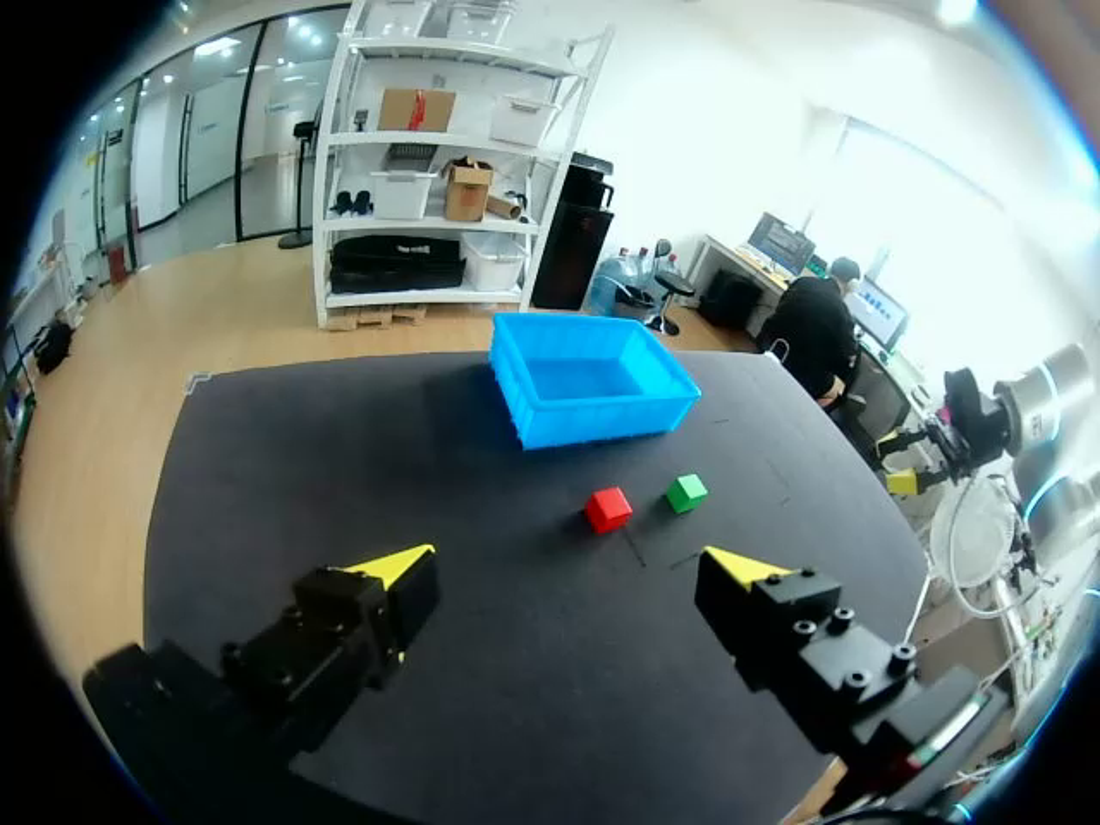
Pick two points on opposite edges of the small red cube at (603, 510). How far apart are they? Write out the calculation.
True size ≈ 4.0 cm
Edge pixels: (587, 517), (627, 501)
Apparent size = sqrt((627 - 587)^2 + (517 - 501)^2) = 43 px
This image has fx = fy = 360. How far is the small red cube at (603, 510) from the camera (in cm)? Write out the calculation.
Distance from the camera = focal length * true size / apparent size = 360 * 4.0 / 43 = 33.5 cm
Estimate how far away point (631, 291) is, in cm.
206.0
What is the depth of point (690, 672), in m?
0.241
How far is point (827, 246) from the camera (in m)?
2.360
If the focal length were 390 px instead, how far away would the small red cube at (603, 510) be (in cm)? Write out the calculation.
Distance from the camera = focal length * true size / apparent size = 390 * 4.0 / 43 = 36.3 cm
